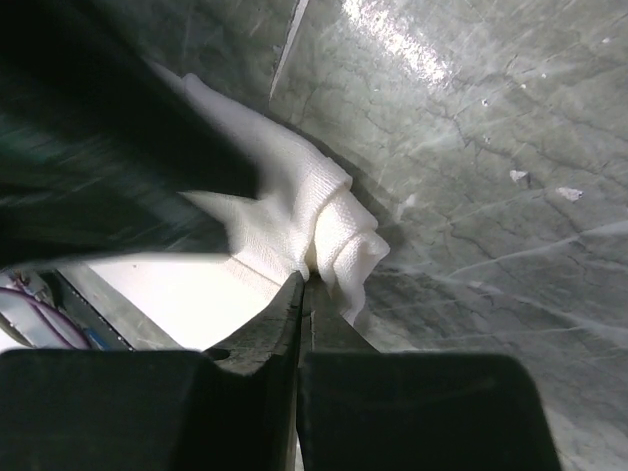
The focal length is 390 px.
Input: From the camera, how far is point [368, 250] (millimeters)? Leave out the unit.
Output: 121
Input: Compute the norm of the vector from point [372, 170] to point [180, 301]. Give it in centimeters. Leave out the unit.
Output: 15.5
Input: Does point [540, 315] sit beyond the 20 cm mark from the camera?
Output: No.
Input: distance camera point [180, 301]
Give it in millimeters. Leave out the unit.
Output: 224
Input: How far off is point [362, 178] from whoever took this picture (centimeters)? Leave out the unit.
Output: 11.7
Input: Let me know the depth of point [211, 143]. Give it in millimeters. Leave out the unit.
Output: 121
